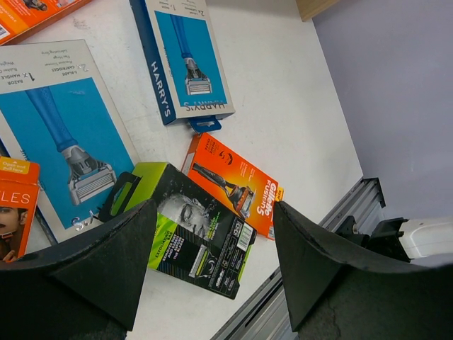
* **sideways offset of the orange pack at <19, 189> from fingertips:** 16 centimetres left
* **sideways move to the box at <175, 28>:** 7 centimetres left
